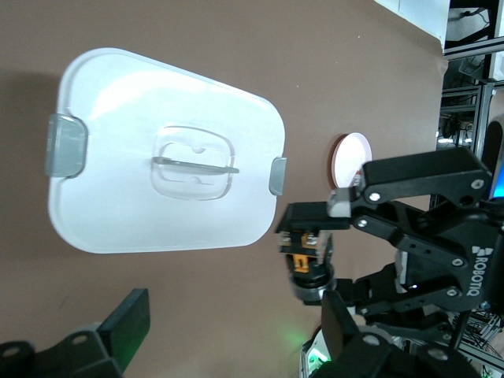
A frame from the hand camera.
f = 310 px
Would a small leftward shift of the gripper, as seen by the wrist camera, take it away from or toward the switch at (308, 256)? Answer: away from
If the robot turned its wrist camera as little as possible so that the box at (158, 149) ended up dead centre, would it turn left or right? Answer: left
What sign is the box at (158, 149)'s horizontal offset from centre if rightward counts as positive, positive or negative? Answer: negative
